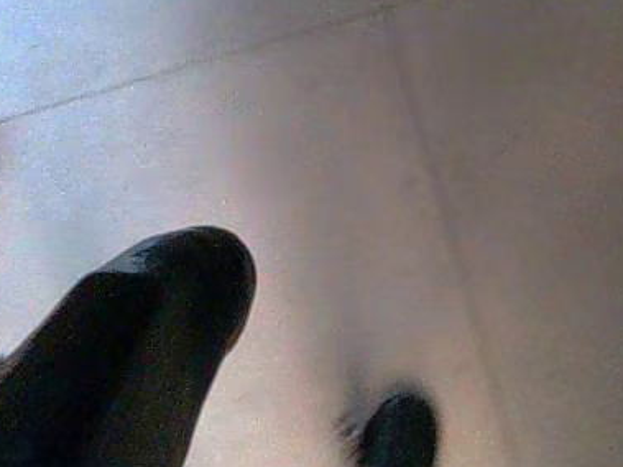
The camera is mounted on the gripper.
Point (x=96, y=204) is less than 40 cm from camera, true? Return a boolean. False
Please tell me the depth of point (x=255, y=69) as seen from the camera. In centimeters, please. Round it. 62 cm
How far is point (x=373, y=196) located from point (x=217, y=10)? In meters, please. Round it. 0.23 m
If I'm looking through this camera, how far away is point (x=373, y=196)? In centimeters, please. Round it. 61 cm
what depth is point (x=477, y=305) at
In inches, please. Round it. 23 in
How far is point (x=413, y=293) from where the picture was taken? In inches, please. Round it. 24 in
